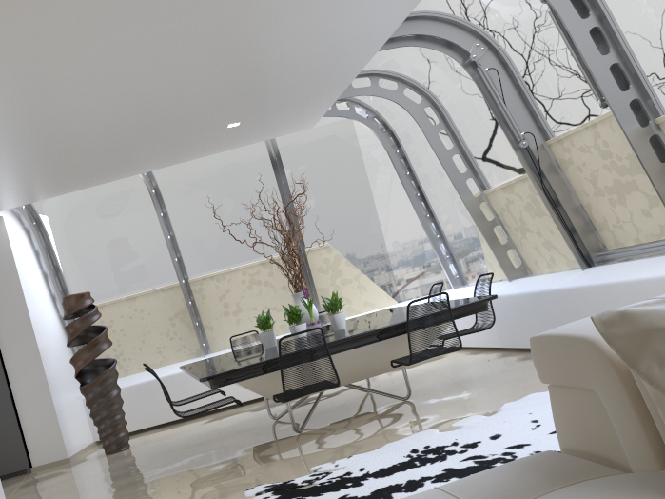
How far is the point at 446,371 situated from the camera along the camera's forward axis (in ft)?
28.7

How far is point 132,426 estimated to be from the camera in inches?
414

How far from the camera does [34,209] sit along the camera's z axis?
10394 mm

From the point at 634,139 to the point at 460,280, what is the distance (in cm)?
510

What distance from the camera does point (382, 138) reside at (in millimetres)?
10379

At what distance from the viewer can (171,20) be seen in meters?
5.00

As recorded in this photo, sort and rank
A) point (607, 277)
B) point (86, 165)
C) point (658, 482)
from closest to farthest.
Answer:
point (658, 482)
point (607, 277)
point (86, 165)

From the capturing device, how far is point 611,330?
2153 millimetres

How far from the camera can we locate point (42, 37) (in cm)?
473

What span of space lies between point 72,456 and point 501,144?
5921 millimetres

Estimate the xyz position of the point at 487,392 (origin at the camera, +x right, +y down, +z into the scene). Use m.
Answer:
(1.27, 1.17, 6.84)

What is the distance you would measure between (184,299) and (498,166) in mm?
4475

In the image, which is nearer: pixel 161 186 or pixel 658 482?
pixel 658 482

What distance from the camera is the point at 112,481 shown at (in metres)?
7.41

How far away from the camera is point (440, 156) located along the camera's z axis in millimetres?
9077

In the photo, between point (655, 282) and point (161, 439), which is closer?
point (655, 282)

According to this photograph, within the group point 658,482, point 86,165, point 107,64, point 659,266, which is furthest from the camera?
point 86,165

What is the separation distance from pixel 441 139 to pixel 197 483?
4.93 metres

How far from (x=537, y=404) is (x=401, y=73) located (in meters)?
4.35

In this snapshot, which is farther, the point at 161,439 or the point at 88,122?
the point at 161,439

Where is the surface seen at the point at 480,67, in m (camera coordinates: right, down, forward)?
(1.30, -1.59, 7.45)

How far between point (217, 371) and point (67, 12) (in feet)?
9.81

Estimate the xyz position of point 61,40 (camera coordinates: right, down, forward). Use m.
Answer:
(-1.53, -1.17, 4.85)
